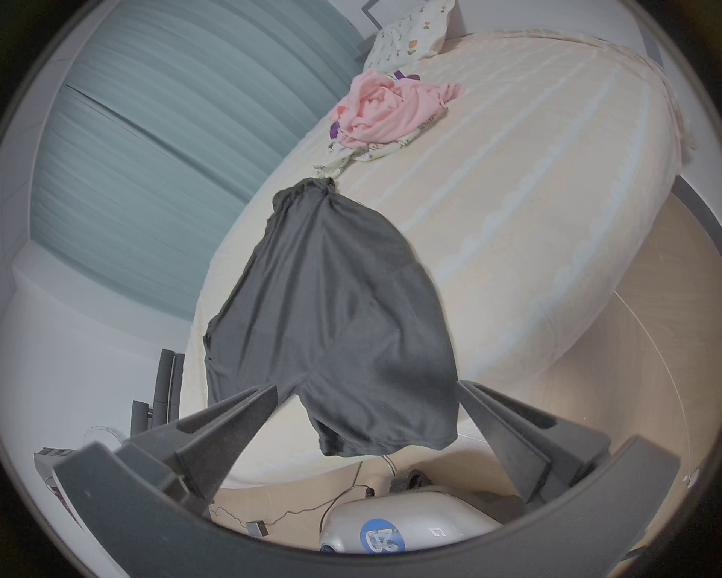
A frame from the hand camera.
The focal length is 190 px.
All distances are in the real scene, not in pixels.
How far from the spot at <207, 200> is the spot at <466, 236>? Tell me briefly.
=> Roughly 187.5 cm.
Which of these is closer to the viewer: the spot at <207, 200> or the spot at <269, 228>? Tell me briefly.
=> Going with the spot at <269, 228>.
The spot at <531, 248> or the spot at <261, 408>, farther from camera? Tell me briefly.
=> Looks like the spot at <531, 248>.
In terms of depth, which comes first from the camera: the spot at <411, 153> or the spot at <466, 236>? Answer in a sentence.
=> It's the spot at <466, 236>.
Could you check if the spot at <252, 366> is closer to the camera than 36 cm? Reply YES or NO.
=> YES
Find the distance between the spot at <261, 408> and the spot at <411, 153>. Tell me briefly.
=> 34.9 cm
